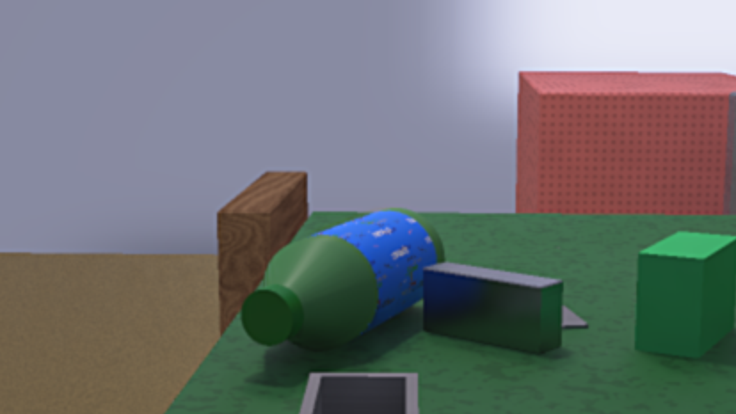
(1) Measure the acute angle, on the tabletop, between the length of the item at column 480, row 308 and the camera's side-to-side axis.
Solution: approximately 41°
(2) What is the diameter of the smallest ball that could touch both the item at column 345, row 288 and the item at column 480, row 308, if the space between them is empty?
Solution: approximately 8 millimeters
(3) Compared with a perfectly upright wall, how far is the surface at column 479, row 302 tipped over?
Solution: approximately 0°
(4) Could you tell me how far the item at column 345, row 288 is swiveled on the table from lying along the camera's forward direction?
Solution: approximately 24°
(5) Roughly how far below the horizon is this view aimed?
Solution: approximately 9°
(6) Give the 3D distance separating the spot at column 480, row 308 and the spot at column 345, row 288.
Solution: approximately 86 millimeters
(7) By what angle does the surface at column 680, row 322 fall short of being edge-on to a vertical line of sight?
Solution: approximately 0°
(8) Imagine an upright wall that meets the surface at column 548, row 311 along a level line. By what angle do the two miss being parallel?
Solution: approximately 0°
